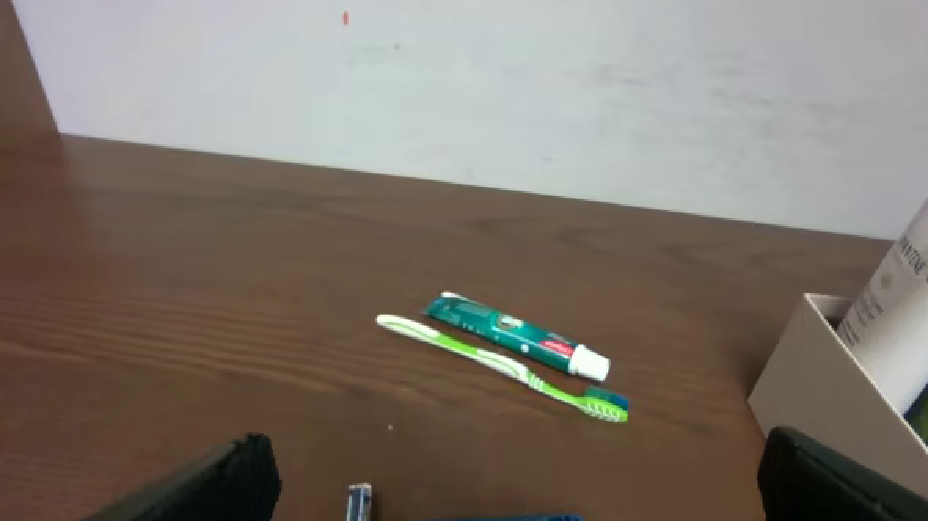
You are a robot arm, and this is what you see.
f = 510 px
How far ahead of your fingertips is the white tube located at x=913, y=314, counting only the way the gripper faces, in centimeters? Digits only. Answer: 13.4
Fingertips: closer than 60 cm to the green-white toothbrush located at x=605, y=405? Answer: Yes
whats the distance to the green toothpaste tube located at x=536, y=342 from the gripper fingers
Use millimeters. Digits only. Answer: 259
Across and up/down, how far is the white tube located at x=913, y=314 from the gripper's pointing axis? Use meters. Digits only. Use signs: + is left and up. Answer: [-0.190, -0.048]
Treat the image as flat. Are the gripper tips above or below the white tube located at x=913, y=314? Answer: Below
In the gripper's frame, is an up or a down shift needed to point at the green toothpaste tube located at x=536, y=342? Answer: down
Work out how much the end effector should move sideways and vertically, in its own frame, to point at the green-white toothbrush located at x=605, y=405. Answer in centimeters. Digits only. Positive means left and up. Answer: [-6.3, -14.4]
